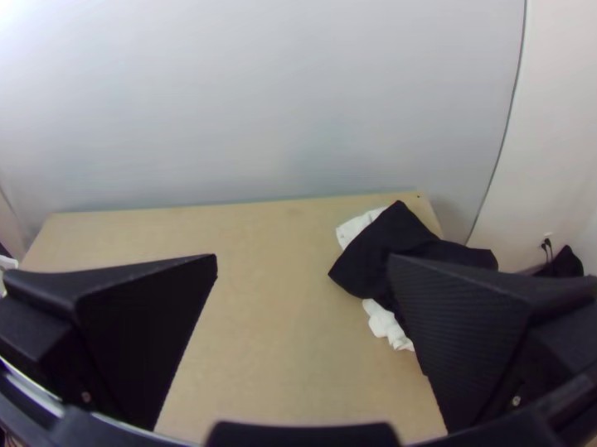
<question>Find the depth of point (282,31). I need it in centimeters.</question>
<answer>44.9 centimeters</answer>
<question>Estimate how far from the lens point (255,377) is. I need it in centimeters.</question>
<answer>39.5 centimeters</answer>
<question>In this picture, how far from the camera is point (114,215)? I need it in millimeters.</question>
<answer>699 millimeters</answer>
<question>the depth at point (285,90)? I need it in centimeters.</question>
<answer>54.0 centimeters</answer>
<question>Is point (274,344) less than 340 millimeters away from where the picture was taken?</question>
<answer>No</answer>
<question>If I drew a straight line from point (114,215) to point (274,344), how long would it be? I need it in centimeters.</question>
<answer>59.3 centimeters</answer>
